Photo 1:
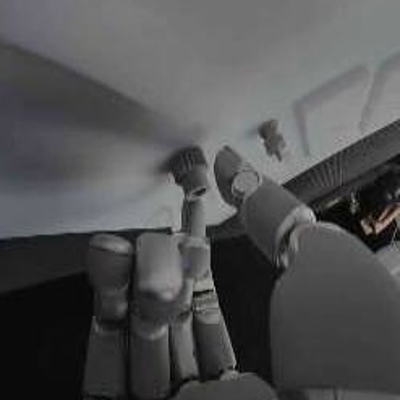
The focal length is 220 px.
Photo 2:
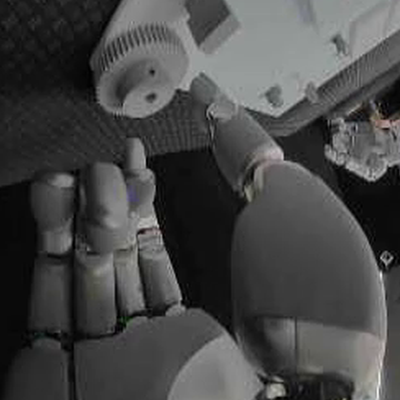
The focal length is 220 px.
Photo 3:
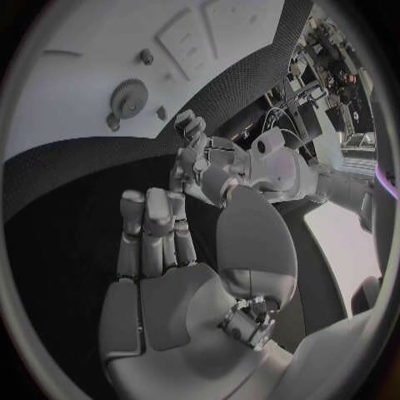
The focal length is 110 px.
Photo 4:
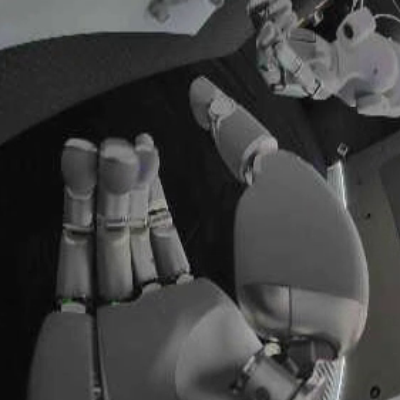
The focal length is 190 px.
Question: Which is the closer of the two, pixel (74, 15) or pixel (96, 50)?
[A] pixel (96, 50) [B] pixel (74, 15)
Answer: B

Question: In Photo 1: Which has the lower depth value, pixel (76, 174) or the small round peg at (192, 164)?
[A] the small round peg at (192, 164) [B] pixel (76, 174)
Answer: B

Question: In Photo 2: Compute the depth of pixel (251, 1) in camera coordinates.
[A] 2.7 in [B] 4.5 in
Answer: B

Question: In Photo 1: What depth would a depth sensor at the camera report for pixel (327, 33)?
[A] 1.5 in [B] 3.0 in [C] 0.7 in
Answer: B

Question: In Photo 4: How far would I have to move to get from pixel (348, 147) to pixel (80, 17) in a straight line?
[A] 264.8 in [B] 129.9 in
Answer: B

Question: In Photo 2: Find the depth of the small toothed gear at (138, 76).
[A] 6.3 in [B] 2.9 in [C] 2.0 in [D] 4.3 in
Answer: D

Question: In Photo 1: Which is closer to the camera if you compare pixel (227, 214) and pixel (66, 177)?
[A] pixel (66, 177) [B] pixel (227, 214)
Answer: A

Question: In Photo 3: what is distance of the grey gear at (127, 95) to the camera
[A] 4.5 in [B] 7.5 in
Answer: A

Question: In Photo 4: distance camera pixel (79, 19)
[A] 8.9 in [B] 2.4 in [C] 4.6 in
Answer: C

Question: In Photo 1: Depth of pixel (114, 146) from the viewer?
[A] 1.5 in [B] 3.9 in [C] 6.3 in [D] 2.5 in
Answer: B

